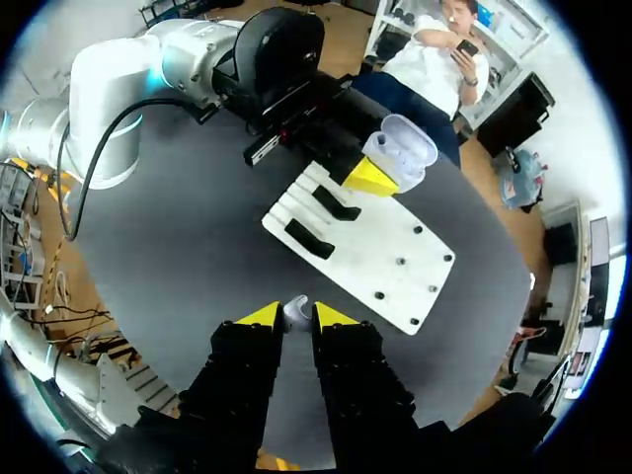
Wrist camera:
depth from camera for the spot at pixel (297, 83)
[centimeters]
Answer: 13.5 cm
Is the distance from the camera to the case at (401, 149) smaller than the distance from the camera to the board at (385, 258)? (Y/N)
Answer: Y
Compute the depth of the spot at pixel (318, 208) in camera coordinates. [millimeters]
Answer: 298 mm
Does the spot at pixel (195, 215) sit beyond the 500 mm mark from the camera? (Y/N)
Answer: N
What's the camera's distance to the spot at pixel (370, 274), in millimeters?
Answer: 285 mm
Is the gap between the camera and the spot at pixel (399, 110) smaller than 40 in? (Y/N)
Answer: Y
